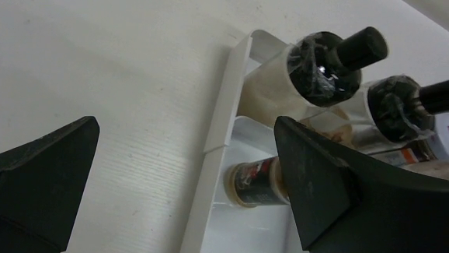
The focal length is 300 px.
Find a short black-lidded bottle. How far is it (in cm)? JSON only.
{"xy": [313, 75], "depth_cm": 22.0}
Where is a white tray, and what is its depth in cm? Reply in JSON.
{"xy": [228, 237], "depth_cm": 25.9}
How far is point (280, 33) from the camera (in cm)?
38.6
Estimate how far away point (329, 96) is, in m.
0.22
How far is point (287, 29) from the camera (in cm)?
39.4
